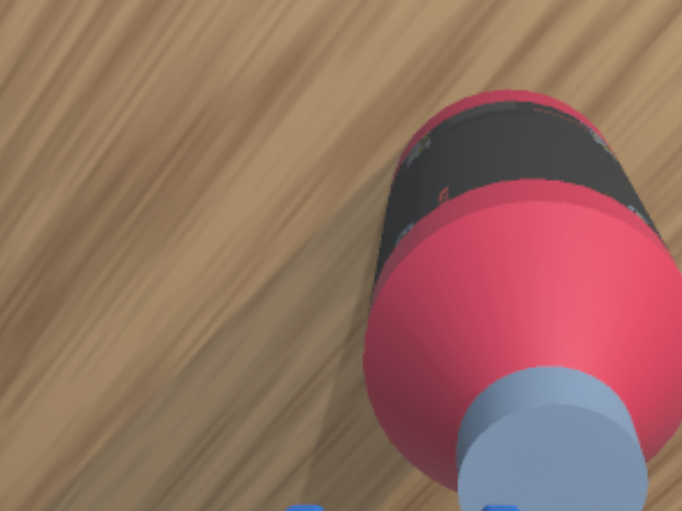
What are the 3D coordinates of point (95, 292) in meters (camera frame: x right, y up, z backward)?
(-0.072, -0.011, -0.316)

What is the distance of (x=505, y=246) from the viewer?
7.28 inches

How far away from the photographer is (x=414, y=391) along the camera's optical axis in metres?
0.19

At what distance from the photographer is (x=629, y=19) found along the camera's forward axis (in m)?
0.27

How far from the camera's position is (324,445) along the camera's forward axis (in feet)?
1.07

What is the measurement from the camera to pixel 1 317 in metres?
0.32

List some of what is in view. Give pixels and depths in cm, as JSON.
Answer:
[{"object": "bottle", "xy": [528, 320], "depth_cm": 17.5}]

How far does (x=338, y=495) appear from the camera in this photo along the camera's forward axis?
333mm

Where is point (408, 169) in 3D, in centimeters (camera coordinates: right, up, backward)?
(1.7, 2.1, -25.9)

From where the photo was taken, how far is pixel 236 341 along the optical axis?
1.041 feet

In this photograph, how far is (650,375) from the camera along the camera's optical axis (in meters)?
0.18
